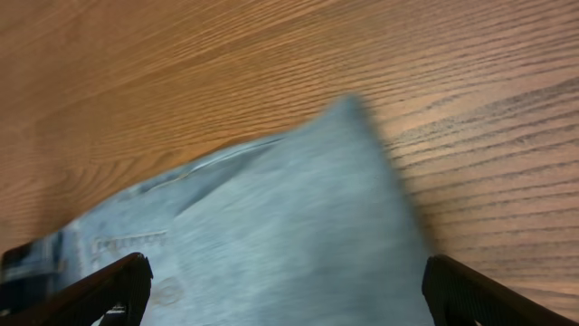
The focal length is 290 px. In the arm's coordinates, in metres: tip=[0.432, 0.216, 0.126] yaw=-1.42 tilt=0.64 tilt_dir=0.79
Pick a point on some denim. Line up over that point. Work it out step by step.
Denim: at (272, 227)
Spot straight below the gripper: (360, 222)
Offset right in the image ≈ -0.072 m
Offset up in the image ≈ -0.009 m
Image right, in the arm's axes = (cos(yaw), sin(yaw)) = (cos(-1.42), sin(-1.42)) = (0.150, -0.989)
Image up, in the arm's axes = (-sin(yaw), cos(yaw)) = (0.989, 0.150)
Move = offset right · image right + offset up · image up = -0.072 · (0.150, -0.989) + (-0.009) · (0.989, 0.150) = (-0.020, 0.070) m
Target = tip + move = (0.432, 0.216) + (-0.020, 0.070) = (0.412, 0.286) m
Distance to move = √((-0.020)² + 0.070²) = 0.073 m
Lined up to begin with (within 0.02 m)? 0.073 ≥ 0.02, so no
